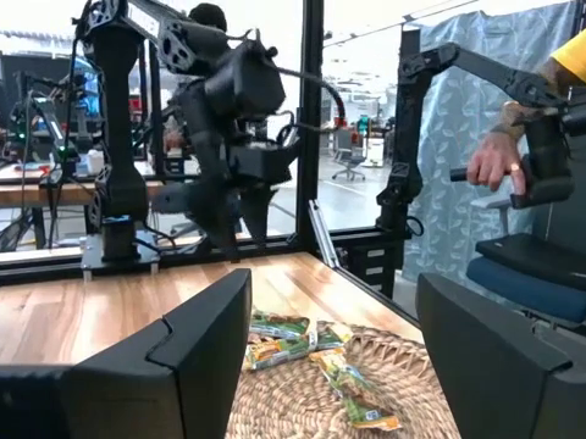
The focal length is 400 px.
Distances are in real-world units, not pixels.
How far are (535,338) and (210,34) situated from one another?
48.4cm

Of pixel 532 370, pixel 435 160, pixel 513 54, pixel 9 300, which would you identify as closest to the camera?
pixel 532 370

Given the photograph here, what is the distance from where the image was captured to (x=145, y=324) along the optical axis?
1.780 ft

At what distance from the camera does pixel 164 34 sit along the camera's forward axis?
46.2cm

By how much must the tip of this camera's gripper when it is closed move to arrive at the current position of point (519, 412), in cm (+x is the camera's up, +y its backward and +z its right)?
(-1.2, 4.5, 2.3)

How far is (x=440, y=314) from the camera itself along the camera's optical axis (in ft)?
0.30

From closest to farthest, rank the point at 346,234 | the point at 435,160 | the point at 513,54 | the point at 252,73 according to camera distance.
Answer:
the point at 252,73, the point at 346,234, the point at 513,54, the point at 435,160

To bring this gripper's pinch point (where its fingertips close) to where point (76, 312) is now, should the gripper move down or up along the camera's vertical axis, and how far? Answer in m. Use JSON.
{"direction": "down", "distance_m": 0.114}

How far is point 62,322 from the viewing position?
54.3cm

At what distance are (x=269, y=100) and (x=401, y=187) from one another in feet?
2.11

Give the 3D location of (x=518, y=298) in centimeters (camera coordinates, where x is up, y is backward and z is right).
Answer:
(-35.4, -172.7, 101.2)

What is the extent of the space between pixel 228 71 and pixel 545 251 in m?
1.98

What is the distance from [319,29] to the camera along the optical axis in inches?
30.34

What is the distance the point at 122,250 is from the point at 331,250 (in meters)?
0.40

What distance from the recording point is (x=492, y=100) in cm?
263.3

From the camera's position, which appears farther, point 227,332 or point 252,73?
point 252,73

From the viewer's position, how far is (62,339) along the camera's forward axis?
50.2 centimetres

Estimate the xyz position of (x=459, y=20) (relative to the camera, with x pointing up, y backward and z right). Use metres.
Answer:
(1.455, -2.828, 1.217)

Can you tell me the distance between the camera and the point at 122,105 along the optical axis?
65.8 centimetres

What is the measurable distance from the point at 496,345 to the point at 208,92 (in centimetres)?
42.7

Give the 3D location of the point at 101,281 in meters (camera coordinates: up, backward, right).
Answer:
(-0.106, -0.690, -0.328)

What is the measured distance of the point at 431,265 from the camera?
3088 millimetres

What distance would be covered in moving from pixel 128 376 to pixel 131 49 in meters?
0.71

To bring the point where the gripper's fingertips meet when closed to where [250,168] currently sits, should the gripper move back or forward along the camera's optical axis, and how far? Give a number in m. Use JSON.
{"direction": "forward", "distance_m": 0.344}

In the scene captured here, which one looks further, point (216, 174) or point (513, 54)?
point (513, 54)

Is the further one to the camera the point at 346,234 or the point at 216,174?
the point at 346,234

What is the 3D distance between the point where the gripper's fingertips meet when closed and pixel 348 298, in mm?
548
